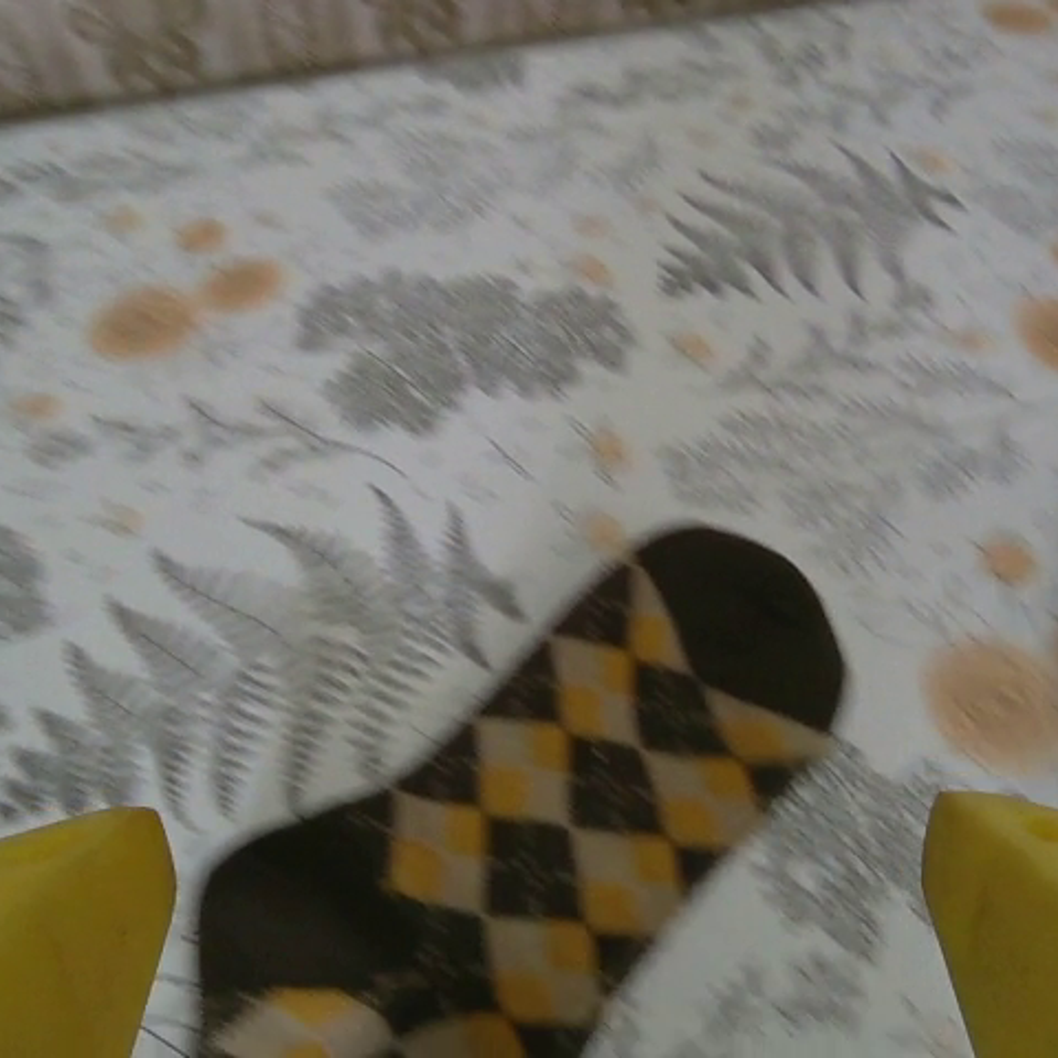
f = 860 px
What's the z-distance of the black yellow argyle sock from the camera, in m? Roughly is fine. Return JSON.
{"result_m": 0.21}
